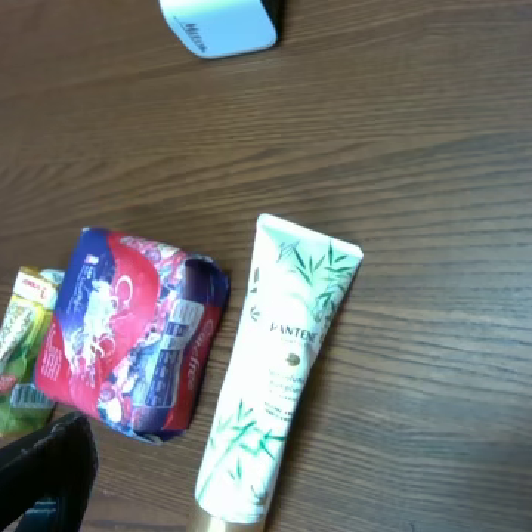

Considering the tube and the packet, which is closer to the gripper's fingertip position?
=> The tube
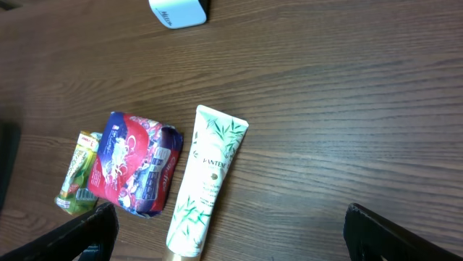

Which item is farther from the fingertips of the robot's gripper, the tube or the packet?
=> The packet
